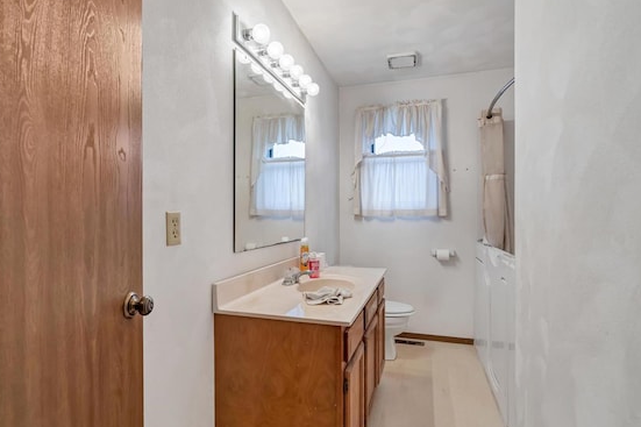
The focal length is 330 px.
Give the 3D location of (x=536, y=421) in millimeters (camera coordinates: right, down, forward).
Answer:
(753, 727, 1166)

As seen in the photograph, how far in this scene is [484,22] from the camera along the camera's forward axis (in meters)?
2.30

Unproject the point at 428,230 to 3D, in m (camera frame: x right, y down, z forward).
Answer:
(1.02, 0.17, 3.16)

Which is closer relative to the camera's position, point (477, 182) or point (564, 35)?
point (564, 35)

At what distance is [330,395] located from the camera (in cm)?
127

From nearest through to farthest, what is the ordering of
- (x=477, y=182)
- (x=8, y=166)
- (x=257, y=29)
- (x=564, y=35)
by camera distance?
1. (x=8, y=166)
2. (x=564, y=35)
3. (x=257, y=29)
4. (x=477, y=182)

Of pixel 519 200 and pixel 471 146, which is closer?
pixel 519 200

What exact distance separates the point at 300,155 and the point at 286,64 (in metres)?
0.58

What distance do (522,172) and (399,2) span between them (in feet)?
4.59

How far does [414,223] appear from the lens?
3.19m

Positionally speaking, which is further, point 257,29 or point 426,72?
point 426,72

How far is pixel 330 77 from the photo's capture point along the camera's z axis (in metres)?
3.15

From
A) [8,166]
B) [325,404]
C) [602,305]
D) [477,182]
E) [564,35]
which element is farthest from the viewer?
[477,182]

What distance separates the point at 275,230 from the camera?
1949mm

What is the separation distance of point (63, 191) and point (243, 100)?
3.53ft

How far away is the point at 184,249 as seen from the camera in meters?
1.23

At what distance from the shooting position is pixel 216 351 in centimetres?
140

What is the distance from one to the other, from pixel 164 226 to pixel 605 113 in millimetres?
1243

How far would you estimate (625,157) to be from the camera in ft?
2.15

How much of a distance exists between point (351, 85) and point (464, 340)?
8.73ft

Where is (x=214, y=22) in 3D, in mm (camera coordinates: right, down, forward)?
(-447, -803, 1408)

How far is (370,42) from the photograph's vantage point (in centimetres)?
255

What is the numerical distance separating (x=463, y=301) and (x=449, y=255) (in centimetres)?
45
